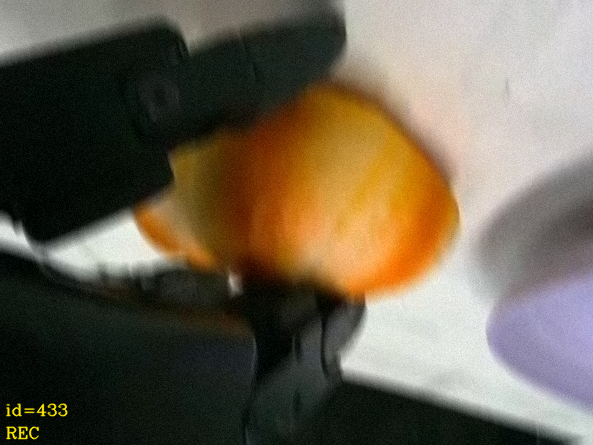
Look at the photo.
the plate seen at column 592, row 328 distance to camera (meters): 0.21
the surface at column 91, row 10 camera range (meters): 0.13
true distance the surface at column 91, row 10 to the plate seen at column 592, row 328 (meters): 0.22
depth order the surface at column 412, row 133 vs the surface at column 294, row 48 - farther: surface at column 412, row 133
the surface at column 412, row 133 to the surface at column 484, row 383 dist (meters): 0.27
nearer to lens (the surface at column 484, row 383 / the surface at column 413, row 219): surface at column 413, row 219
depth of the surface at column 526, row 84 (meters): 0.12
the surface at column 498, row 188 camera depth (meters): 0.16
